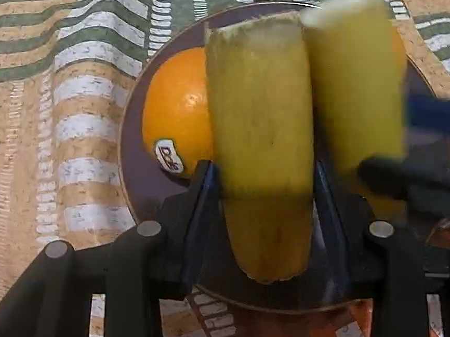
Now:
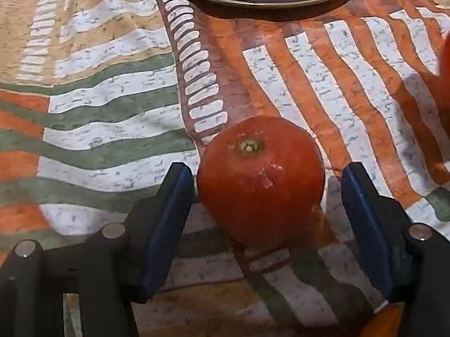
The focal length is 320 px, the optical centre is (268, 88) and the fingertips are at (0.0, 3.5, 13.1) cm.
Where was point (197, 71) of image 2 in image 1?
out of view
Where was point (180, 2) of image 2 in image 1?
[218, 308]
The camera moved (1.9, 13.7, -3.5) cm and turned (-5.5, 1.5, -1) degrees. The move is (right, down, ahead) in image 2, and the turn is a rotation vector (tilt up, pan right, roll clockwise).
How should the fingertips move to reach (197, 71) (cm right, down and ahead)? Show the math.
Match in image 1: out of view, so can't triangulate
Depth: about 14.6 cm
Right of the camera = (x - centre x) * depth / focal length = (197 - 268) * 14.6 / 320 = -3.2 cm
Down from the camera = (y - centre y) * depth / focal length = (71 - 88) * 14.6 / 320 = -0.8 cm
From the fingertips = (right, down, depth) - fingertips = (-3.2, -0.8, 14.6) - (0.0, 3.5, 13.1) = (-3.2, -4.3, 1.5) cm
Would the fingertips close on that exact spot? no
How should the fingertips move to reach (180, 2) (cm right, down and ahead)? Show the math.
Match in image 1: (218, 308)
Lens distortion: too large to triangulate
Depth: about 16.8 cm
Right of the camera: about -4.9 cm
Down from the camera: about -4.7 cm
From the fingertips = (right, down, depth) - fingertips = (-4.9, -4.7, 16.8) - (0.0, 3.5, 13.1) = (-4.9, -8.2, 3.7) cm
Would the fingertips close on that exact spot? no
